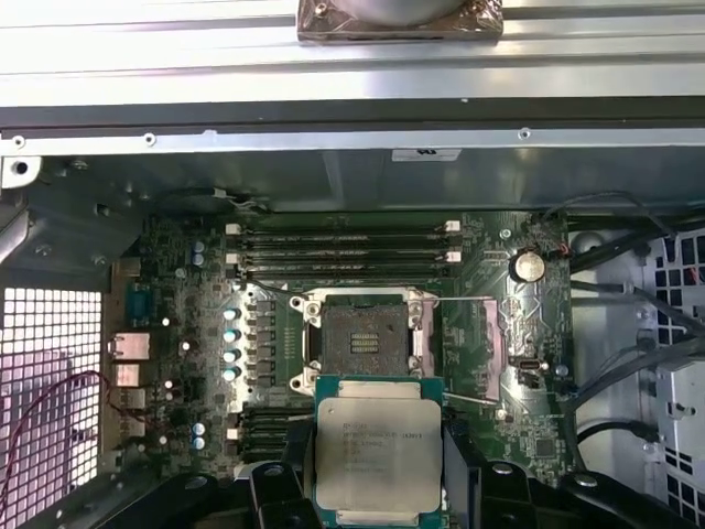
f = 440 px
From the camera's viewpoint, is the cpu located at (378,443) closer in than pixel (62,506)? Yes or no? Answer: yes
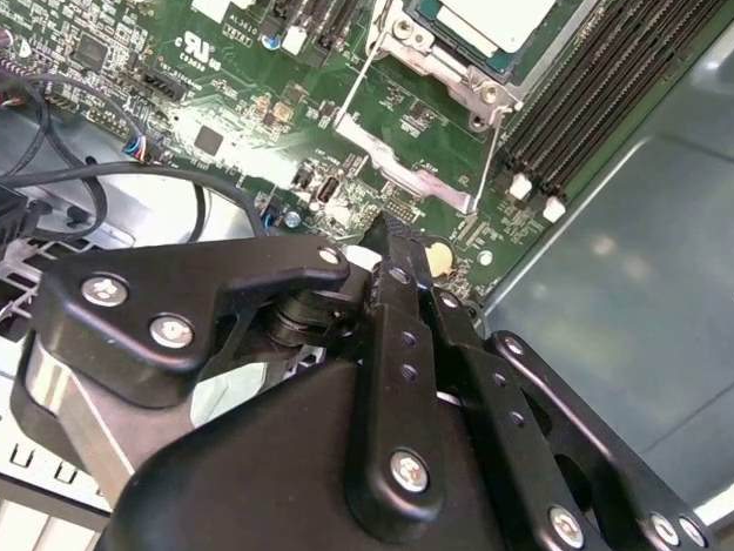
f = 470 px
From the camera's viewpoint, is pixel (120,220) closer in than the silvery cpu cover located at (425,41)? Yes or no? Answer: no
